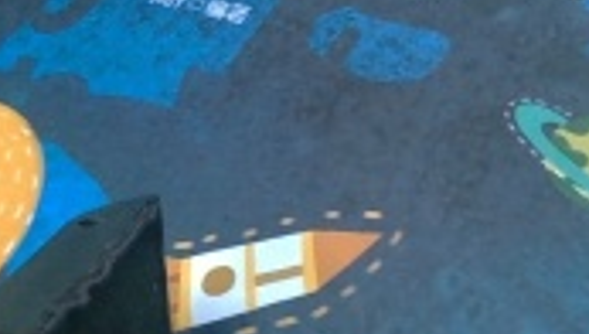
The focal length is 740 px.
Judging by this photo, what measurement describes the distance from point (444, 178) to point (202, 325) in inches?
1.67

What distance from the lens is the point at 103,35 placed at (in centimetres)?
14.7

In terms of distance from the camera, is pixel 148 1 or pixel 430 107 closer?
pixel 430 107

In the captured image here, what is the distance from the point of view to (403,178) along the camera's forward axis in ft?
0.38

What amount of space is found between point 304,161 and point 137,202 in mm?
35

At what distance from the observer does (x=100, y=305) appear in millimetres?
75

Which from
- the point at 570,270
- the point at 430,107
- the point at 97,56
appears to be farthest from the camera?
the point at 97,56

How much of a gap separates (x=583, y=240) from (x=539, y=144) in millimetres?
17

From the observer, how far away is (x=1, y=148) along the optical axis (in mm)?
136

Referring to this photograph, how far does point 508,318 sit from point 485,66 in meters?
0.04

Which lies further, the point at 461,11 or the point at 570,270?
the point at 461,11

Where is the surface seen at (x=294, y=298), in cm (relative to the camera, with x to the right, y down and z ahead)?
(0.0, 1.9, 10.8)

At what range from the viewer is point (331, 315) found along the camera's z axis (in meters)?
0.11

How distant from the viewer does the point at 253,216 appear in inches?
4.63

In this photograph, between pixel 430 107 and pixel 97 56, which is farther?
pixel 97 56

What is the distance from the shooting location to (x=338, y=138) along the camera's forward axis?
122mm

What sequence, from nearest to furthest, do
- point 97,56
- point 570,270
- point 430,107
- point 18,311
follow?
point 18,311
point 570,270
point 430,107
point 97,56

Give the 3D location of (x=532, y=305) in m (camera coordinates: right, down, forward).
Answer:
(0.033, 0.019, 0.100)

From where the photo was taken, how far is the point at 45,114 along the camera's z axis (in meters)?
0.14

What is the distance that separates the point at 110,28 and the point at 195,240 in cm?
5.2

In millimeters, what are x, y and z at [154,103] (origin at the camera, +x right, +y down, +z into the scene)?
(-24, -11, 134)

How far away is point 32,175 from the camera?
13.1cm
